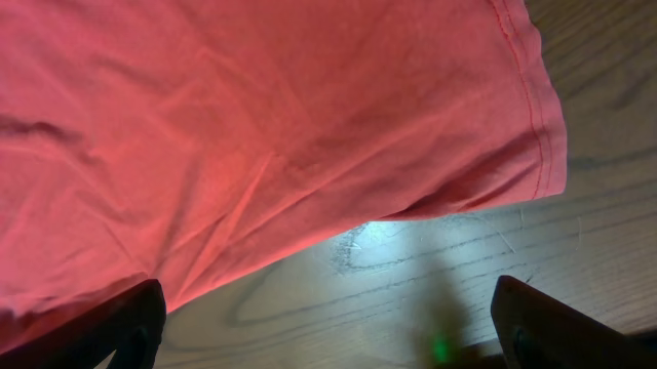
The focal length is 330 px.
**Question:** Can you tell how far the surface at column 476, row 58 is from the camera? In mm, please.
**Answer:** 205

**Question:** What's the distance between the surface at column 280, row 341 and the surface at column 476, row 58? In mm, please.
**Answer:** 309

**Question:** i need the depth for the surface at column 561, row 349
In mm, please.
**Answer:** 69

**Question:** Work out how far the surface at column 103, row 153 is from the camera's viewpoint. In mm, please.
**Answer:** 269

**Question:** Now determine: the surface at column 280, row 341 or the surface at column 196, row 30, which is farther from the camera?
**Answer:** surface at column 280, row 341

